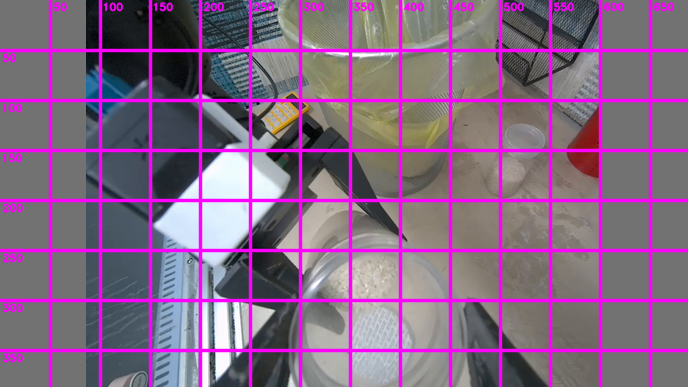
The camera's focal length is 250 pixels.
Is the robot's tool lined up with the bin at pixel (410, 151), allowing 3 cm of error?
No.
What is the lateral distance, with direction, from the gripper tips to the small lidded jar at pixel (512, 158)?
Right 20.4 cm.
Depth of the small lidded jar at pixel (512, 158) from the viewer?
Roughly 38.5 cm.
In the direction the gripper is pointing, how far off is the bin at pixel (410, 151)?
Roughly 28.0 cm.
